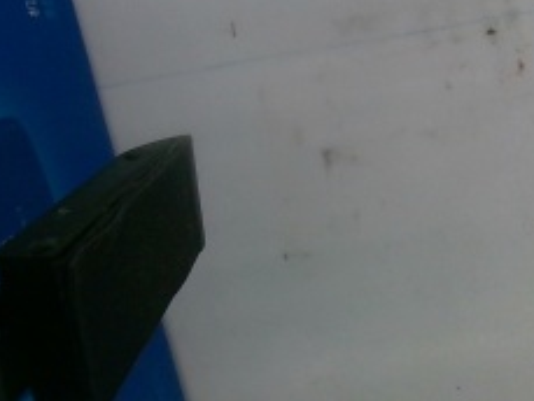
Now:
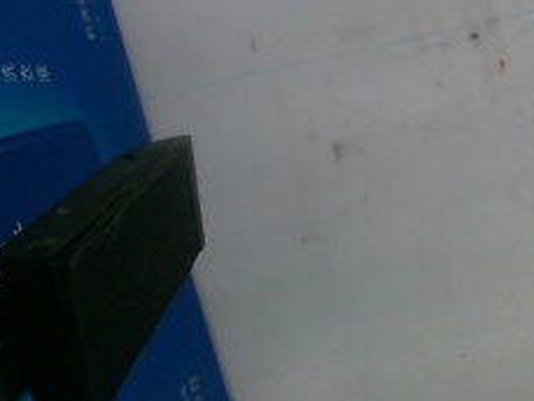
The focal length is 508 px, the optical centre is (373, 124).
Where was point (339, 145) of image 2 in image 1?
[329, 151]
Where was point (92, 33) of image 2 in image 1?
[34, 9]
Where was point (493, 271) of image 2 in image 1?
[497, 298]
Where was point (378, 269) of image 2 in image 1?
[369, 292]
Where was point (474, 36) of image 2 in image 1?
[490, 32]
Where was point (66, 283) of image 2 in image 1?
on the gripper
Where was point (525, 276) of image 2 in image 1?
[533, 304]
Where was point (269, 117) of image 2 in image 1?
[249, 116]
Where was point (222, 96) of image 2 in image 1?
[195, 89]
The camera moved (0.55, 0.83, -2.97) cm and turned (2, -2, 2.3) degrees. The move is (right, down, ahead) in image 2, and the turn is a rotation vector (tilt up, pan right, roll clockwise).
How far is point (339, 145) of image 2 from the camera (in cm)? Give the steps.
Match in image 1: (329, 151)
Lens distortion: small
With the camera's turn undone = (329, 151) rotated by (-2, 2, -2.3) degrees = (348, 170)
Disparity in y = 170 - 145 = 25 px
Pixels from centre = 170 - 124 = 46 px
Depth = (focal length · move down - pixels from centre · move ahead) / disparity = (508 · 0.83 - 46 · (-2.97)) / 25 = (421.64 - (-136.62)) / 25 = 558.26 / 25 = 22.3 cm
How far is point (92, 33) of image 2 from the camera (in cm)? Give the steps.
Match in image 1: (34, 9)
Lens distortion: small
With the camera's turn undone = (34, 9) rotated by (-2, 2, -2.3) degrees = (57, 43)
Disparity in x = 57 - 92 = -35 px
Pixels from centre = 57 - 373 = -316 px
Depth = (focal length · move right - pixels from centre · move ahead) / disparity = (508 · 0.55 - (-316) · (-2.97)) / (-35) = (279.4 - 938.52) / (-35) = -659.12 / (-35) = 18.8 cm
